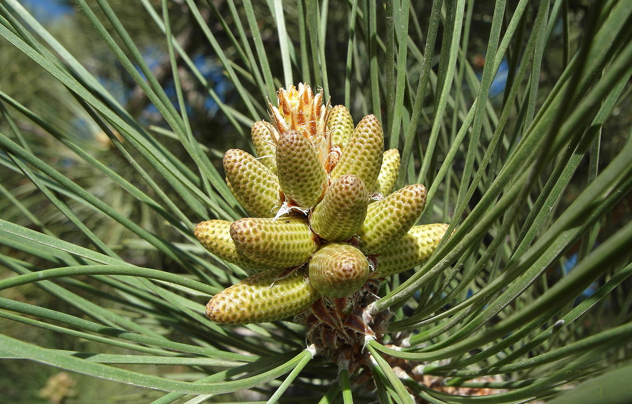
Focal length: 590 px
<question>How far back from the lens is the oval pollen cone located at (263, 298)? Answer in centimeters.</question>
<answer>12.7</answer>
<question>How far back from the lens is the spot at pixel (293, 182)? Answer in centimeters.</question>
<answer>13.2</answer>
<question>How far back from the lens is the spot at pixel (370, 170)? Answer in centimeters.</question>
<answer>13.5</answer>
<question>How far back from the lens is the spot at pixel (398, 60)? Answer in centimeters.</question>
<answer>14.7</answer>
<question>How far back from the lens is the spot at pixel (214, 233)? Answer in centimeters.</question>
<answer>13.9</answer>
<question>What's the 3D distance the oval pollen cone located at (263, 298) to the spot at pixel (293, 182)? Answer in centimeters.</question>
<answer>2.7</answer>
